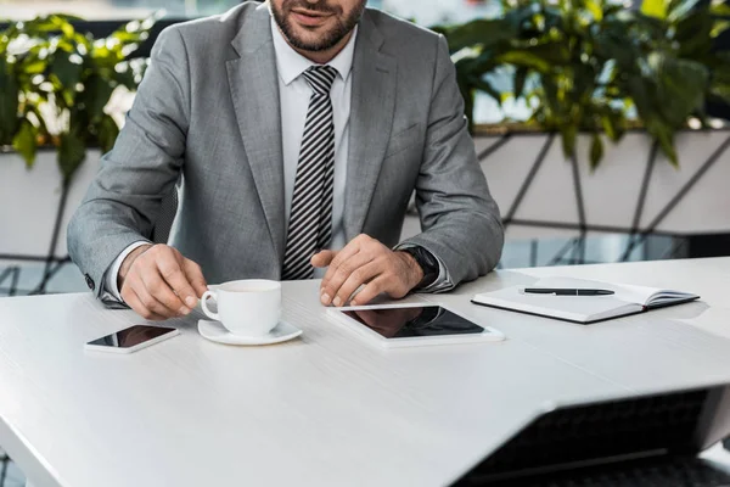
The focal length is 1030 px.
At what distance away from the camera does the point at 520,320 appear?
4.49ft

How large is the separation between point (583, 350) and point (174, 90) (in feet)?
3.11

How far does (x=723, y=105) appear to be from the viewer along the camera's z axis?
4.11 metres

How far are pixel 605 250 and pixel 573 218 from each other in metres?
0.66

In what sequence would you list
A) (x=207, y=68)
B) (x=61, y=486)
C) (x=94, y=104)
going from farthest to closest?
(x=94, y=104)
(x=207, y=68)
(x=61, y=486)

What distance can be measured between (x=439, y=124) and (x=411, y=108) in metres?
0.07

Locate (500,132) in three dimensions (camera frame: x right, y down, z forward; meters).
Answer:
(0.44, -0.36, 3.33)

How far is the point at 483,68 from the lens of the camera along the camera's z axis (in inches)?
132

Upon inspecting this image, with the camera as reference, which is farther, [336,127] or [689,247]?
[689,247]

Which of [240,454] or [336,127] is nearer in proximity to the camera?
[240,454]

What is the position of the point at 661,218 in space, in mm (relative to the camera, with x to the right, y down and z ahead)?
(1020, -86, 3559)

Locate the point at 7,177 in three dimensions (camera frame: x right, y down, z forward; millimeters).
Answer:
(-996, -185, 2883)

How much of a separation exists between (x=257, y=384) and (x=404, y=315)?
0.32 m

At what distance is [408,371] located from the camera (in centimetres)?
114

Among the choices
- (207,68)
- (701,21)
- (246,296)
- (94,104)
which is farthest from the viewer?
(701,21)

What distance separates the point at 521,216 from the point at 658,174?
51cm

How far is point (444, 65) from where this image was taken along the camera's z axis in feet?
6.76

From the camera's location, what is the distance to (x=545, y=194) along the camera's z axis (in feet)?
11.2

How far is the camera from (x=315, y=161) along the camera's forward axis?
191cm

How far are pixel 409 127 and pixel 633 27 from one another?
1.83m

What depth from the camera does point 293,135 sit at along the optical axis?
76.4 inches

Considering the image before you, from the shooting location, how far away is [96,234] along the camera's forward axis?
1.58 m

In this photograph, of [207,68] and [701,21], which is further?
[701,21]
